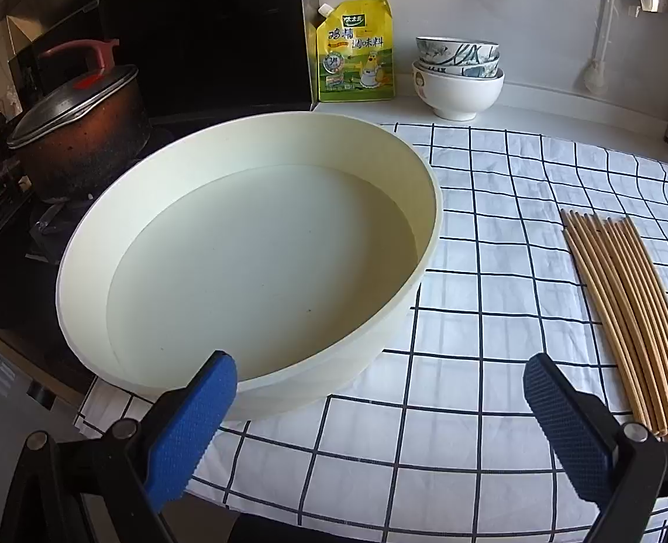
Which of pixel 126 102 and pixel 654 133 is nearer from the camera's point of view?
pixel 126 102

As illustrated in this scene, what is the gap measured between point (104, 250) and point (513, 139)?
46.6 centimetres

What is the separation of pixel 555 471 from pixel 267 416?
17.7 centimetres

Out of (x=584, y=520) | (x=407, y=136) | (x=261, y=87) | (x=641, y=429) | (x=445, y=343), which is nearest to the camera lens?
(x=641, y=429)

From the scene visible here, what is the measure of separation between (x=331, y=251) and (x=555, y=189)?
0.881 feet

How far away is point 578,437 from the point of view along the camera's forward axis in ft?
0.212

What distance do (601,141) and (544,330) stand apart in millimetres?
410

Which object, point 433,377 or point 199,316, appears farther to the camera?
point 199,316

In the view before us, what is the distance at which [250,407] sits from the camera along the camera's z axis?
0.553 ft

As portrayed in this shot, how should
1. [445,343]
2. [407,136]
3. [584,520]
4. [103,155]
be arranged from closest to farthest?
[584,520] < [445,343] < [103,155] < [407,136]

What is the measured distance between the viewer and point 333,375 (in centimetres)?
17.8

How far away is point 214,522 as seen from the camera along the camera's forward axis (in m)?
0.165

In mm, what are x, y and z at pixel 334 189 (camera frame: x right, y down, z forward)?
(0, -75, 325)

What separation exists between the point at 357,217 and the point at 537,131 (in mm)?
354

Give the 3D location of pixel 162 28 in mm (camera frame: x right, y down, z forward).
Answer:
(-315, -409, 466)

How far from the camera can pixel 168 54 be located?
19.81 inches

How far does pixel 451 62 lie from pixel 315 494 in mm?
472

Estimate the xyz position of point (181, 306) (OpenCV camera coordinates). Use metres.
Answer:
(-0.114, 0.027, 0.250)

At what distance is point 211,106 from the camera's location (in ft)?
1.863

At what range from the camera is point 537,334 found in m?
0.225

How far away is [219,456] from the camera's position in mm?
194

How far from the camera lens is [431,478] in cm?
17.1

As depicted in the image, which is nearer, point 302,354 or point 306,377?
point 306,377
